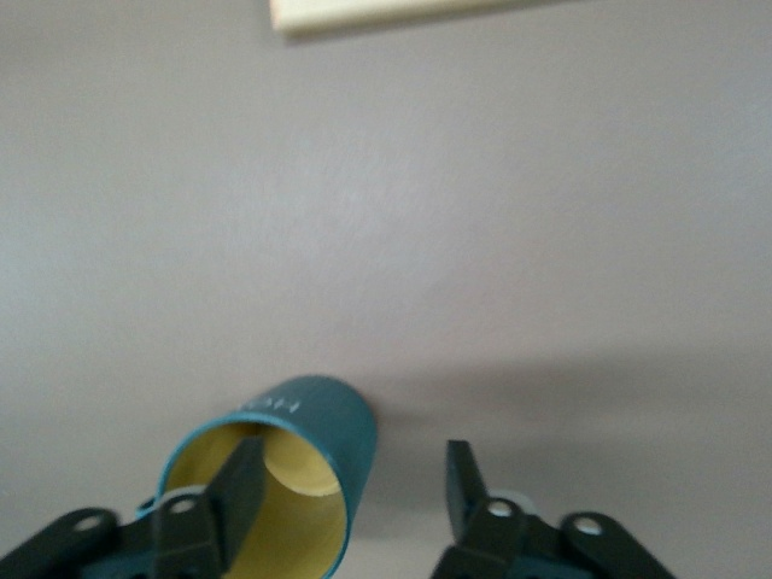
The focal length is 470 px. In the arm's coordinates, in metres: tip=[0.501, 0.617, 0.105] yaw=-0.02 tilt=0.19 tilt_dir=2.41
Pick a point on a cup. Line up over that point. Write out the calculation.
Cup: pixel (316, 423)
Where the gripper would land: (397, 393)
Gap right in the picture: about -0.028 m
Gap up in the picture: about 0.000 m
Picture right, in the arm's axes = (cos(yaw), sin(yaw)) = (cos(-0.02), sin(-0.02)) = (1.000, -0.020)
Picture up, in the arm's axes = (-sin(yaw), cos(yaw)) = (0.020, 1.000)
Move = gap right * picture right + gap up * picture up = -0.028 * (1.000, -0.020) + 0.000 * (0.020, 1.000) = (-0.028, 0.001) m
Target = tip + move = (0.501, 0.617) + (-0.028, 0.001) = (0.473, 0.618) m
Distance to move = sqrt((-0.028)^2 + 0.001^2) = 0.028 m
Lined up to begin with (within 0.02 m)? 0.028 >= 0.02, so no
